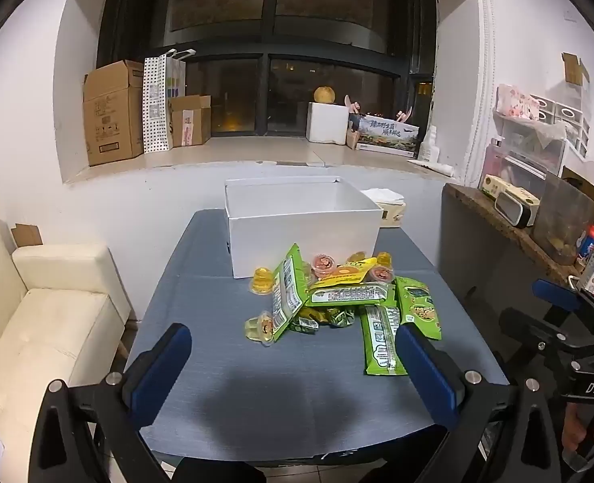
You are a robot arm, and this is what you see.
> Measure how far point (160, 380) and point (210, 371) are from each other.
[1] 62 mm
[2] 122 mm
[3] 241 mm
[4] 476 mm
3
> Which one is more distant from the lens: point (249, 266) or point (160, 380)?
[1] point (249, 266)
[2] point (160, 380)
1
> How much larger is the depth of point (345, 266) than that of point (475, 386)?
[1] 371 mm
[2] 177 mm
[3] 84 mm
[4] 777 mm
1
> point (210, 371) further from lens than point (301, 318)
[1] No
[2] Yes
1
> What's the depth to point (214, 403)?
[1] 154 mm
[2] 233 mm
2
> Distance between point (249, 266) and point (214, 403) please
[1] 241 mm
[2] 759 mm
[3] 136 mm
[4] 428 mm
1
